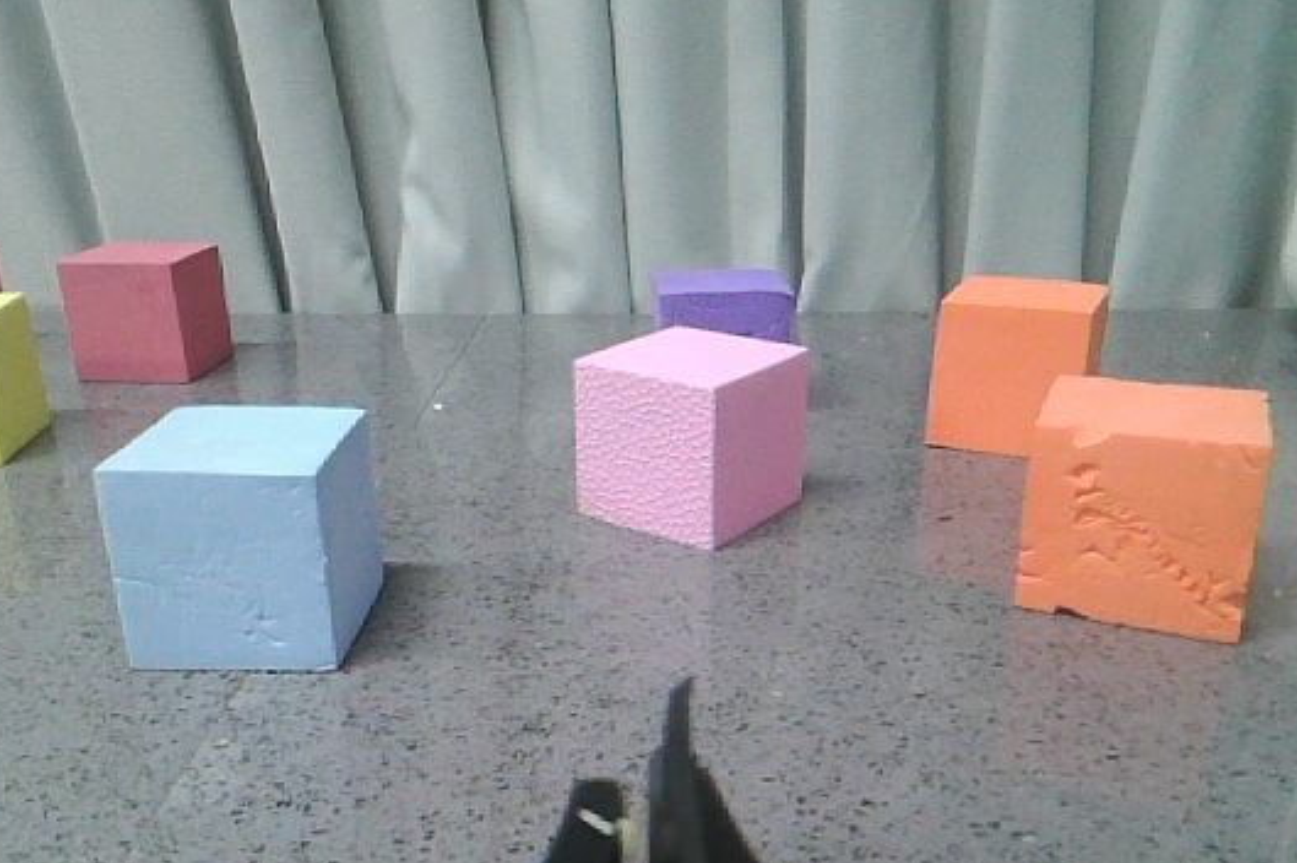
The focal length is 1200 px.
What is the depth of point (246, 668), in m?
0.345
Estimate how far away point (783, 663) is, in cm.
34.4
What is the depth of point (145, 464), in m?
0.327
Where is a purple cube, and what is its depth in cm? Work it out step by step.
Position in the image: (746, 302)
Edge pixels: (659, 291), (795, 308)
Apparent span = √((795 - 659)² + (308 - 291)²) = 137 px
True span ≈ 6.1 cm
Distance = focal length · true span / apparent span = 1200 · 6.1 / 137 = 53.4 cm
